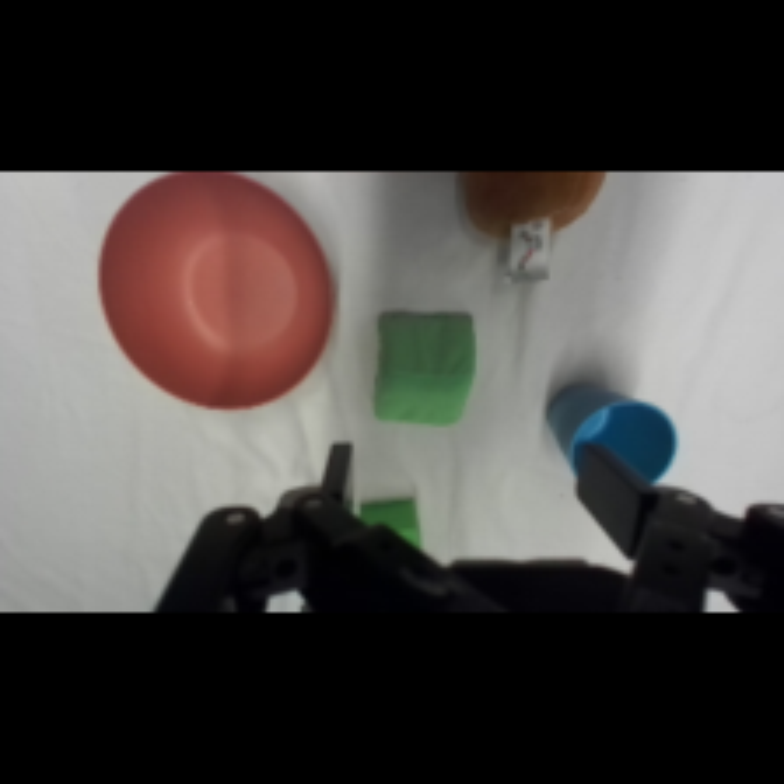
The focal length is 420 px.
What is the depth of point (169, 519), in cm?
44.2
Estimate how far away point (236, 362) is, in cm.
38.4
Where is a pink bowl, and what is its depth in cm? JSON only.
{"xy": [215, 288], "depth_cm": 37.1}
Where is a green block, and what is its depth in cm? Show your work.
Location: (428, 362)
Edge pixels: (425, 316), (425, 421)
Span in pixels = 421 - 316 = 105 px
Actual span ~ 9.3 cm
Depth = focal length * actual span / span in pixels = 420 * 9.3 / 105 = 37.2 cm
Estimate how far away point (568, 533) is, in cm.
43.8
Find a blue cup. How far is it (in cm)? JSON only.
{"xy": [642, 435], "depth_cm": 35.2}
